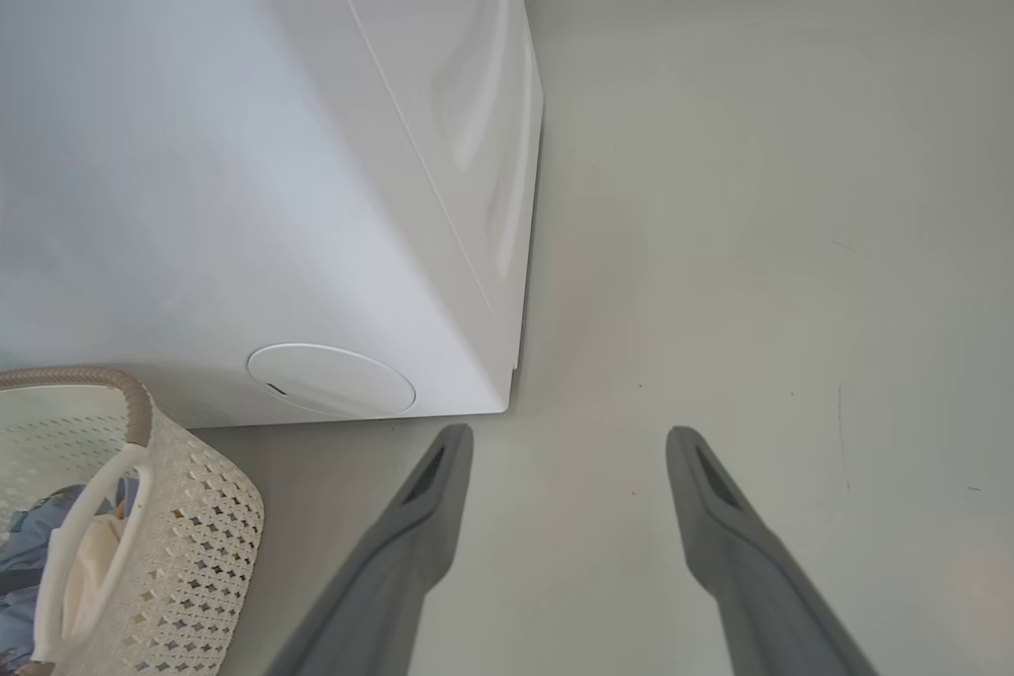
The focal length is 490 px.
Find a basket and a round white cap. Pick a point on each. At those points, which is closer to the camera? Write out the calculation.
Basket: at (185, 559), depth ≈ 28.7 cm
Round white cap: at (329, 379), depth ≈ 31.9 cm
Depths: 28.7 < 31.9
Closer to the camera: basket
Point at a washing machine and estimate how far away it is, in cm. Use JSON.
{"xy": [214, 200], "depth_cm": 18.9}
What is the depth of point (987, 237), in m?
0.375
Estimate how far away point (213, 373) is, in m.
0.316
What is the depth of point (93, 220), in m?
0.198
